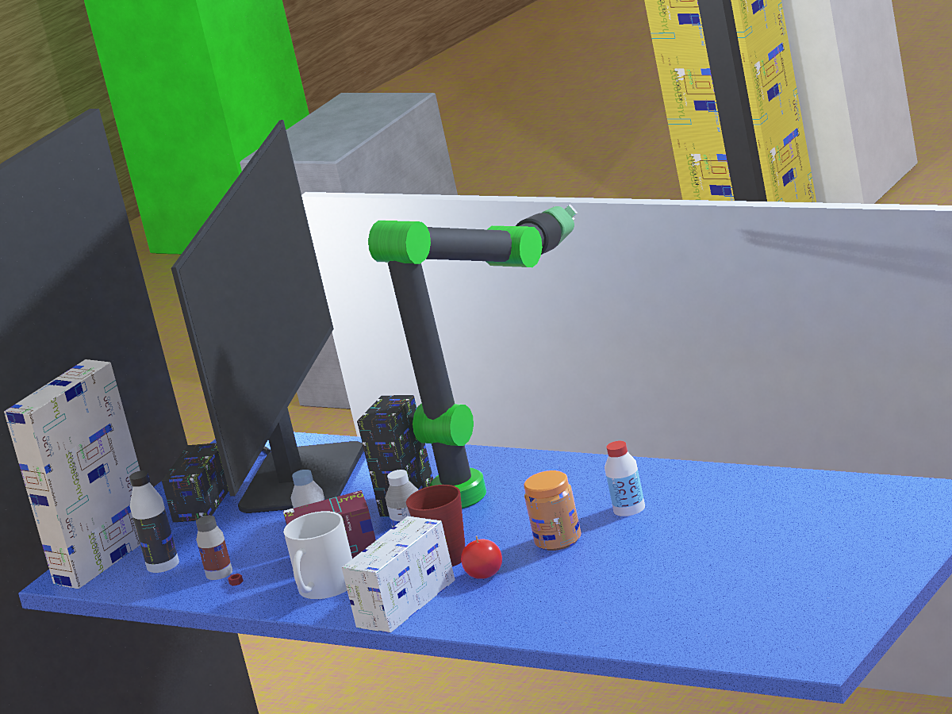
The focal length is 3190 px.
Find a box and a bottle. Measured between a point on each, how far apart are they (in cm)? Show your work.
Box: at (195, 483), depth: about 508.9 cm
Bottle: at (623, 481), depth: about 479.4 cm
Offset across the image: about 66.9 cm
Depth offset = 508.9 - 479.4 = 29.5 cm
Straight-line distance = sqrt(offset across the image^2 + depth offset^2) = sqrt(66.9^2 + 29.5^2) = 73.1 cm
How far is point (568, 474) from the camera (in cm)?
499.3
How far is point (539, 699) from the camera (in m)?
5.613
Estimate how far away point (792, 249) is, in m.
5.104
